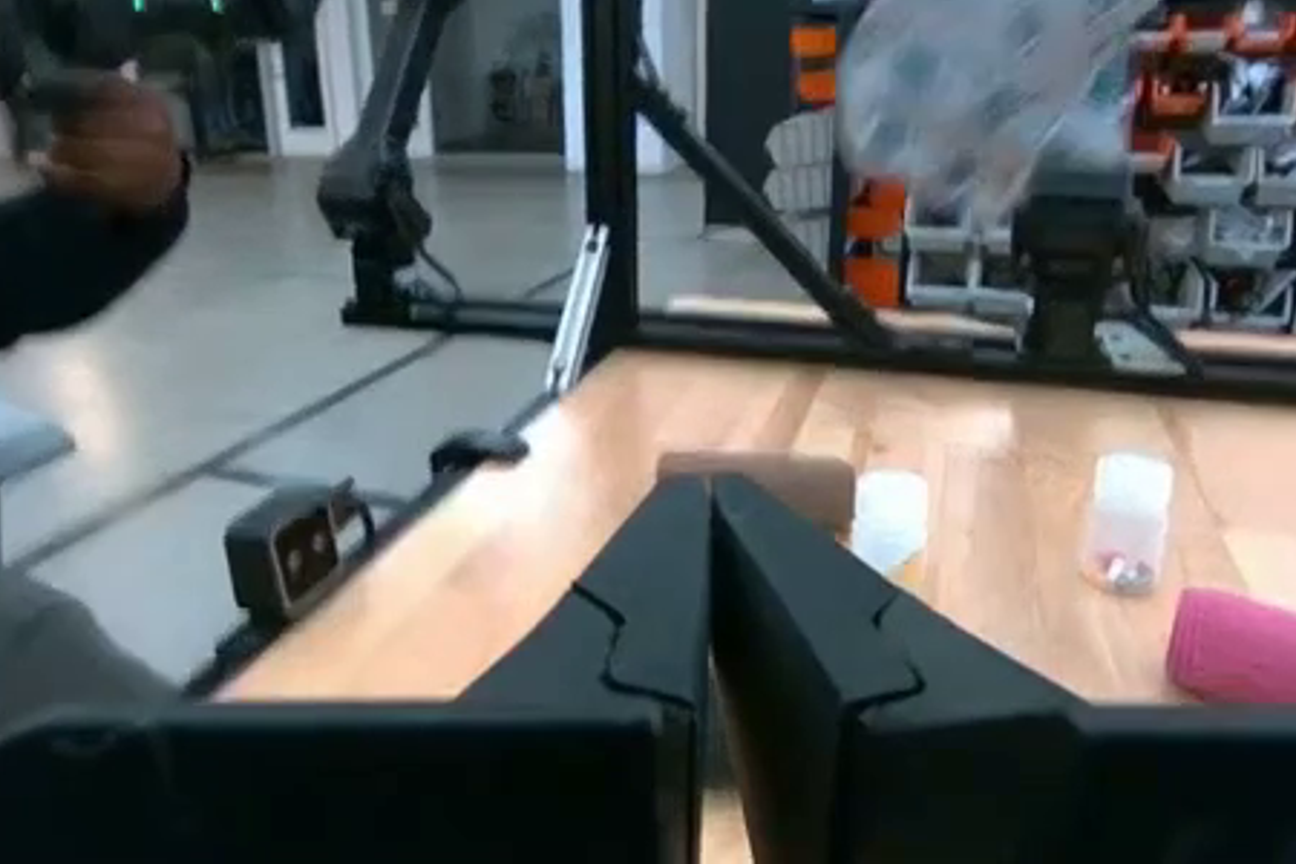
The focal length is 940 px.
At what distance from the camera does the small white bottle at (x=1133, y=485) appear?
44 cm

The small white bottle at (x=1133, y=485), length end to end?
7 cm

